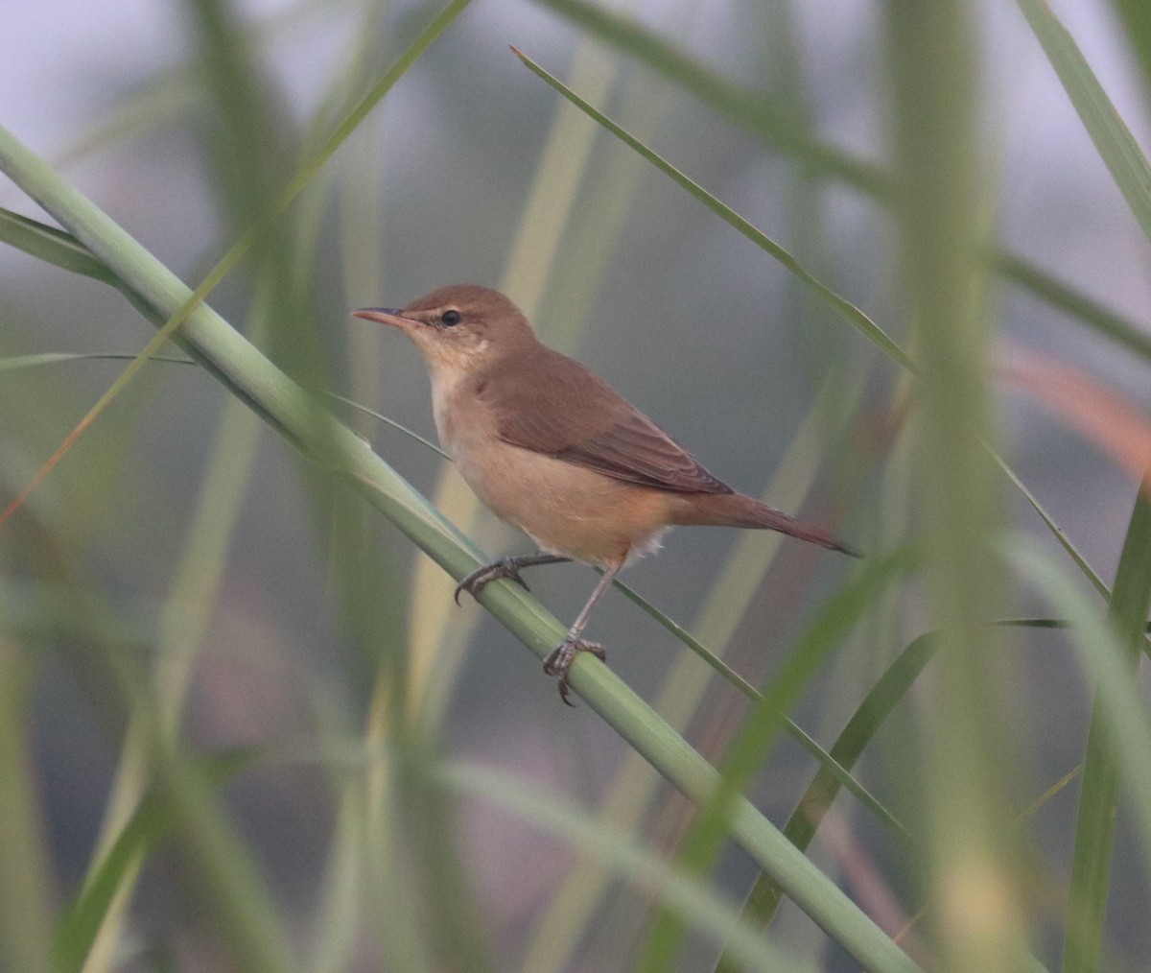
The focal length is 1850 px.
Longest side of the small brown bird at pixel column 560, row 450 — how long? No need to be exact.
roughly 0.17 meters

